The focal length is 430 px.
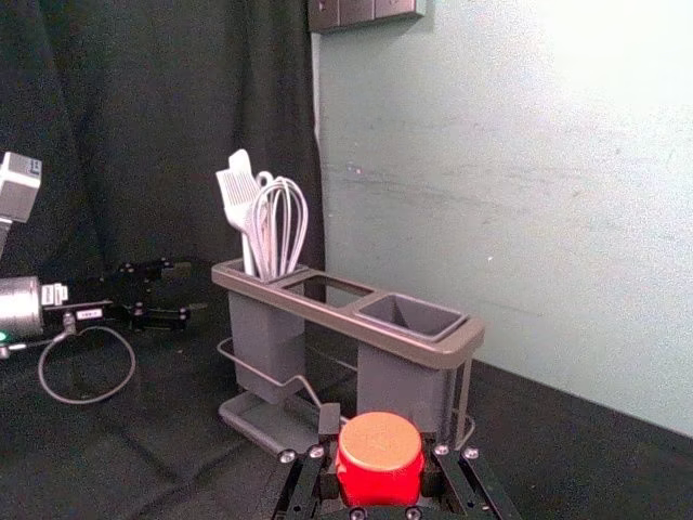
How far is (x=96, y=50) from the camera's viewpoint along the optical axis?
73.4cm

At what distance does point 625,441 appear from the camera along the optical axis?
0.406 metres

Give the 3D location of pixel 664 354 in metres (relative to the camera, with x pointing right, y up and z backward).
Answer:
(0.504, -0.148, -0.668)

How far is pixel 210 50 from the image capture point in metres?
0.831

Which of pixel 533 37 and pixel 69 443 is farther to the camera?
pixel 533 37

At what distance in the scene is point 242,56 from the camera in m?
0.867

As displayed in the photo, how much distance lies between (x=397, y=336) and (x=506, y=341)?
2.134ft

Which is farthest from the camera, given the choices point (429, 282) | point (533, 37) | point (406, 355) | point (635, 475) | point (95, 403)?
point (429, 282)

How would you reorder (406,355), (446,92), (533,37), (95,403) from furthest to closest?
(446,92) → (533,37) → (95,403) → (406,355)

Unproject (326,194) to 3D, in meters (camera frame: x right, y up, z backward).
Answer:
(-0.047, 0.163, -1.046)

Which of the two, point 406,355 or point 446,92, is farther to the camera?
point 446,92

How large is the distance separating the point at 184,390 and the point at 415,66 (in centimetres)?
69.0

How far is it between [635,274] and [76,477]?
0.766 metres

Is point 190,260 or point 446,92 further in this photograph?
point 190,260

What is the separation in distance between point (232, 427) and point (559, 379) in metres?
0.633

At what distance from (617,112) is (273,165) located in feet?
2.180

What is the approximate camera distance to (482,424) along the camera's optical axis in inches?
17.08

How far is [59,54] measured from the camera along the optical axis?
696 millimetres

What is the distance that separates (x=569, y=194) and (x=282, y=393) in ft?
1.885

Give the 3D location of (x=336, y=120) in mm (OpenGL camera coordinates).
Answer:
(-22, 318, -966)

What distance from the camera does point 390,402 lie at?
0.953ft

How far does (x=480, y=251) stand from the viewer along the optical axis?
0.824 m

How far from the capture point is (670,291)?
641 millimetres
